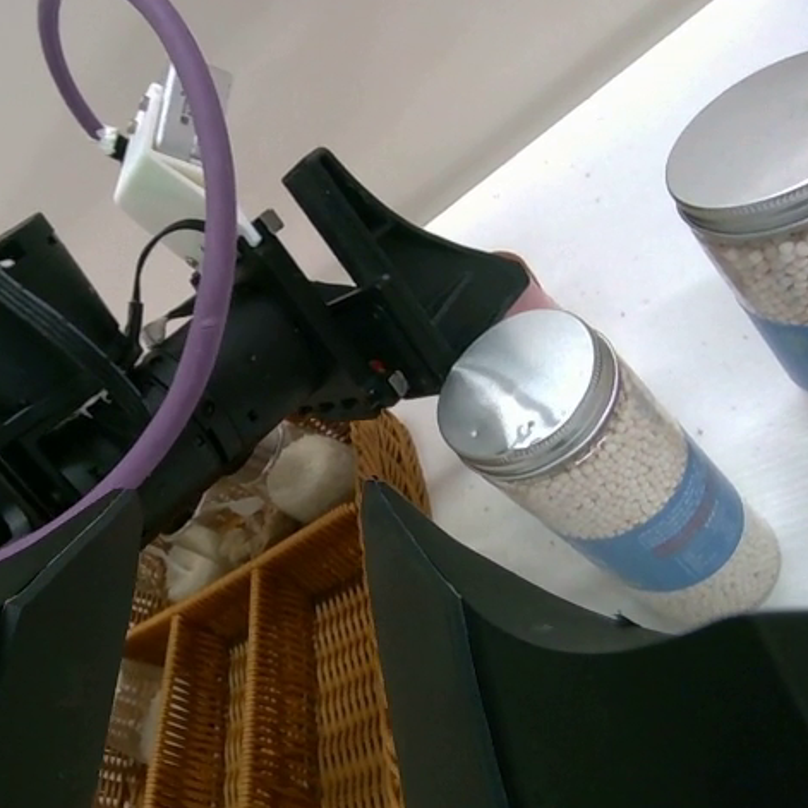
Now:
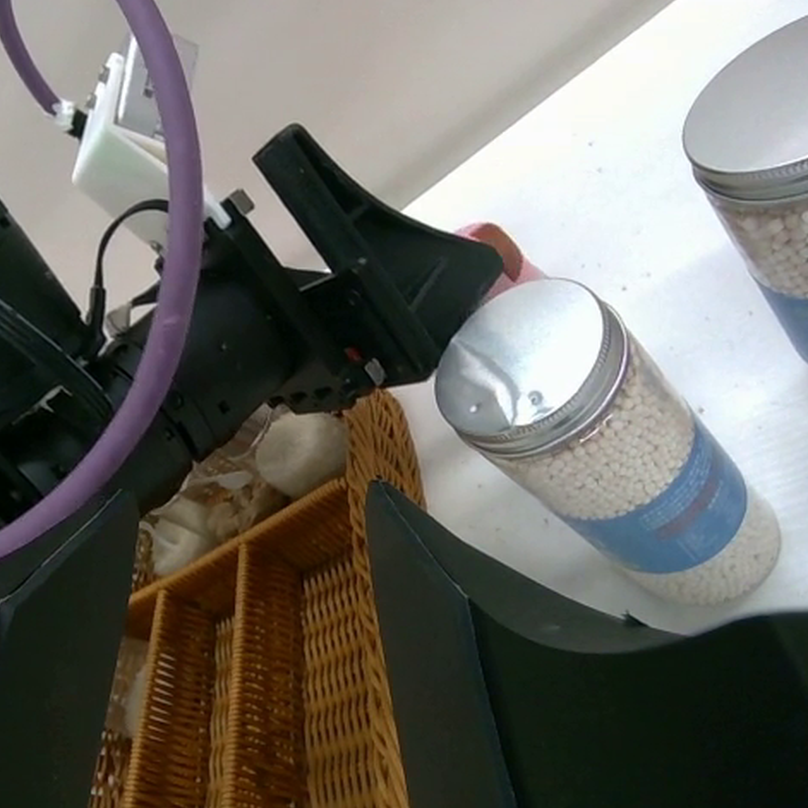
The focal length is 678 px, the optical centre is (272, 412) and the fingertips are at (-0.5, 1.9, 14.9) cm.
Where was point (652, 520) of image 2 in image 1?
[650, 539]
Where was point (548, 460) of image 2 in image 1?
[546, 482]
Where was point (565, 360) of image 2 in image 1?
[560, 386]
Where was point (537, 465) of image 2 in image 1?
[537, 487]
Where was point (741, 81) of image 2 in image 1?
[720, 121]
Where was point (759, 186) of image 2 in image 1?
[738, 220]
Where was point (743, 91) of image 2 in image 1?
[721, 132]
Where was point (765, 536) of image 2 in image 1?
[765, 554]
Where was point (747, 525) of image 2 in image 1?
[745, 543]
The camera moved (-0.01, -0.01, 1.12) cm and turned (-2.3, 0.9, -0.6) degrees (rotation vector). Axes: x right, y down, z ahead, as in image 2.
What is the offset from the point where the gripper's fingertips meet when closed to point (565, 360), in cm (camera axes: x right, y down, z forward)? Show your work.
In image 1: (560, 386)
Lens distortion: small
Corrected for the turn = (560, 386) rotated by (2.3, -0.9, 0.6) degrees = (549, 362)
Shift in x = 549 − 565 = -16 px
Pixels from centre = 549 − 272 = 277 px
Depth = (focal length × move right − pixels from centre × move ahead) / shift = (678 × (-0.01) − 277 × 1.12) / (-16) = (-6.78 − 310.24) / (-16) = -317.02 / (-16) = 19.8 cm
Right of the camera = (x − centre x) × depth / focal length = (565 − 272) × 19.8 / 678 = 8.6 cm
Down from the camera = (y − centre y) × depth / focal length = (360 − 412) × 19.8 / 678 = -1.5 cm
Offset = (right, down, depth) − fingertips = (8.6, -1.5, 19.8) − (-0.5, 1.9, 14.9) = (9.1, -3.4, 4.9) cm
Between the fingers? no
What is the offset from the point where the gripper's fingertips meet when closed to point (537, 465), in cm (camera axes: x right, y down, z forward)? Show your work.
In image 1: (537, 487)
Lens distortion: small
Corrected for the turn = (537, 487) rotated by (2.3, -0.9, 0.6) degrees = (523, 462)
Shift in x = 523 − 537 = -14 px
Pixels from centre = 523 − 272 = 251 px
Depth = (focal length × move right − pixels from centre × move ahead) / shift = (678 × (-0.01) − 251 × 1.12) / (-14) = (-6.78 − 281.12) / (-14) = -287.9 / (-14) = 20.6 cm
Right of the camera = (x − centre x) × depth / focal length = (537 − 272) × 20.6 / 678 = 8.1 cm
Down from the camera = (y − centre y) × depth / focal length = (465 − 412) × 20.6 / 678 = 1.6 cm
Offset = (right, down, depth) − fingertips = (8.1, 1.6, 20.6) − (-0.5, 1.9, 14.9) = (8.6, -0.3, 5.7) cm
Between the fingers? no
